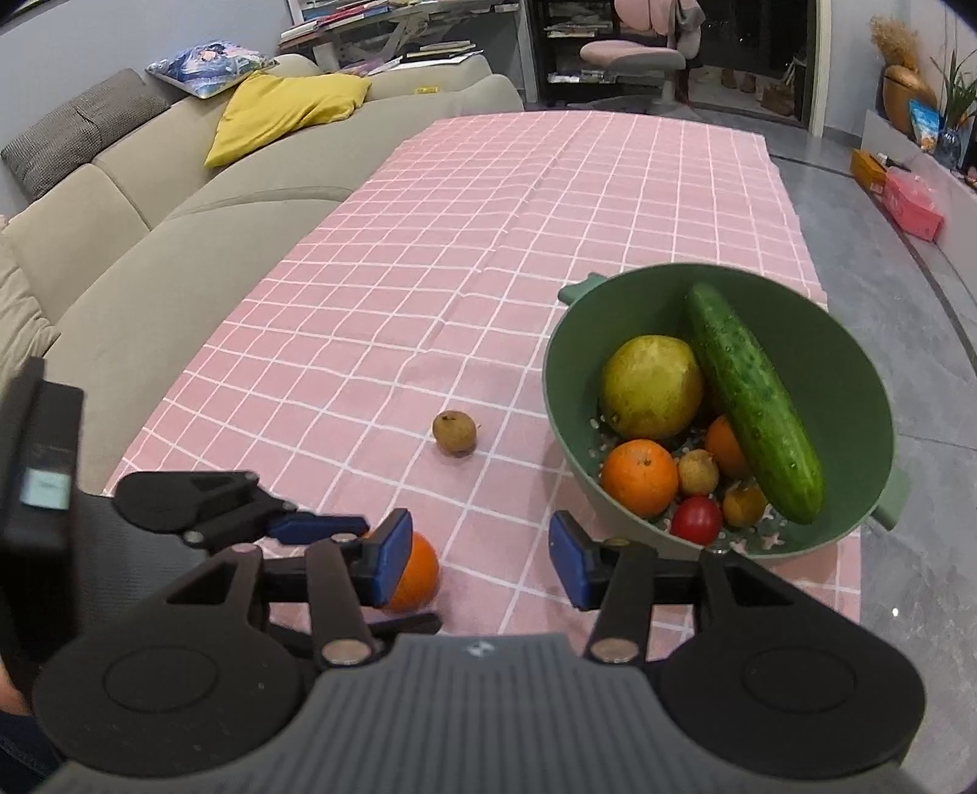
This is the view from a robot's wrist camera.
the cucumber near (778, 451) distance to camera (millimeters): 186
the small brown fruit near (456, 433) width (real) (millimeters): 28
